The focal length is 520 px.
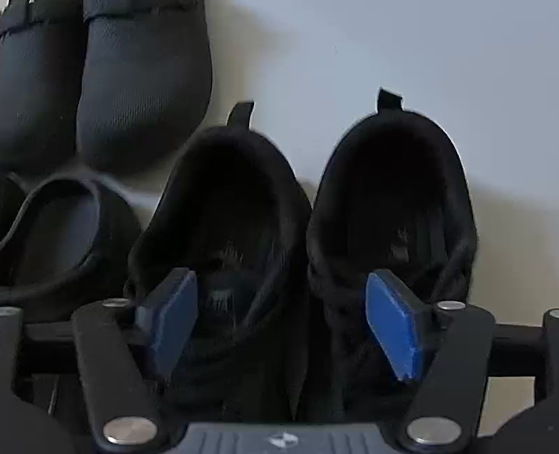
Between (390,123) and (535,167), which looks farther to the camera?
(535,167)

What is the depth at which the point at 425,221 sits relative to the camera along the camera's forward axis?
33.4 centimetres

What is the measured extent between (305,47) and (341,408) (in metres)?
0.346

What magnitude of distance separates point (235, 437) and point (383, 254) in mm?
281

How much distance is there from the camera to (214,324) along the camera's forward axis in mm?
284

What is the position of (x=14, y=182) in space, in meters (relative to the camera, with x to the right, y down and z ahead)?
(-0.243, -0.035, 0.426)

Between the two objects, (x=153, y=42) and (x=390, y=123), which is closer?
(x=390, y=123)

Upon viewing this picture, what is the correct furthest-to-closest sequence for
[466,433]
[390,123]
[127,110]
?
[127,110], [390,123], [466,433]

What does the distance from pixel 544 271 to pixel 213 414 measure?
258 mm

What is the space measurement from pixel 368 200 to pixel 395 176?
24 mm

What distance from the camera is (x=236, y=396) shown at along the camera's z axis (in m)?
0.259

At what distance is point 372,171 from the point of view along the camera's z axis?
0.320 meters

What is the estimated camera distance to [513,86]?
42.9 centimetres

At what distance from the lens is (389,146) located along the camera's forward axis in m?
0.310

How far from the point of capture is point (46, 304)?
0.280 meters

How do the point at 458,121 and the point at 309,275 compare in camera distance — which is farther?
the point at 458,121

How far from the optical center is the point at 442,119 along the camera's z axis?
422mm

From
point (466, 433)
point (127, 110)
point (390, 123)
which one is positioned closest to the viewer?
point (466, 433)

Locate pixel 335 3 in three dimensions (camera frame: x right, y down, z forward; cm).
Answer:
(5.9, -23.3, 50.2)

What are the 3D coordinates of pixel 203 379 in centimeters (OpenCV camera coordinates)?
(-3.9, 7.9, 25.6)

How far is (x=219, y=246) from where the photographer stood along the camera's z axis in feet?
1.109

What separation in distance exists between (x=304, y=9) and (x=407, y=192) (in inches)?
10.72

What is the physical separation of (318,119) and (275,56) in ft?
0.291
